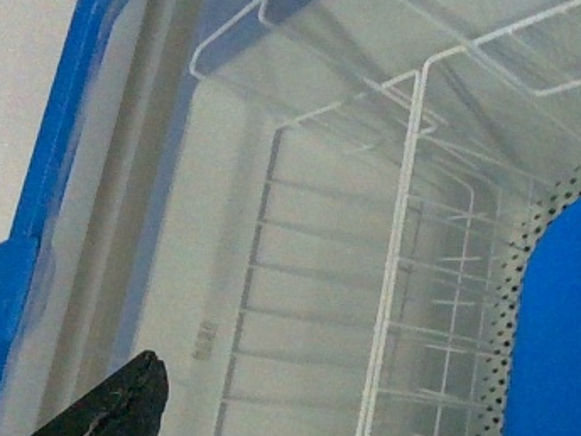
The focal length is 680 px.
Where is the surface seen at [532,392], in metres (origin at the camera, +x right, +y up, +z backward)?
(0.040, -0.029, -0.108)

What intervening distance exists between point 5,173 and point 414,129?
0.362 metres

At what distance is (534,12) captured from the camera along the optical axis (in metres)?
0.343

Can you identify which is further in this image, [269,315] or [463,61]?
[269,315]

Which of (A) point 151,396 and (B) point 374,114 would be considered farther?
(B) point 374,114

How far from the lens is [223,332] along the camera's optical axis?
0.586 meters

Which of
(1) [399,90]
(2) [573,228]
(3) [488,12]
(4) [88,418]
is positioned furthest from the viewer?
(1) [399,90]

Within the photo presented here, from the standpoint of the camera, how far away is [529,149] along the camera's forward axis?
0.483 meters

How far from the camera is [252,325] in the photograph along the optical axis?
59.9cm

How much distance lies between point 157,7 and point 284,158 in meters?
0.289

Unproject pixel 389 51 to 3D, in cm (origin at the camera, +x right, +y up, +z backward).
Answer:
(6.5, 10.9, -43.9)

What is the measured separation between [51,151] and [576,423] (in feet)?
1.626

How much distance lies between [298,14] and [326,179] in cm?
22.8

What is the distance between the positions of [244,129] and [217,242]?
0.103m

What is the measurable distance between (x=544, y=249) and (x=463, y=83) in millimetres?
330

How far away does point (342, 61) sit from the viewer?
47.9 cm

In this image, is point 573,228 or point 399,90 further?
point 399,90

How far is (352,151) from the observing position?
25.17 inches

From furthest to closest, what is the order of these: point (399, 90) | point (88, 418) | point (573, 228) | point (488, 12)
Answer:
point (399, 90)
point (488, 12)
point (573, 228)
point (88, 418)

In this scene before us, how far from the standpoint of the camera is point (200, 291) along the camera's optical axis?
1.898 feet

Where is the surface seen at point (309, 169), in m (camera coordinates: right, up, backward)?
(0.019, 0.045, -0.635)

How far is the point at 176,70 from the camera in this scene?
1.099 ft

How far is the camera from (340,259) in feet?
2.090
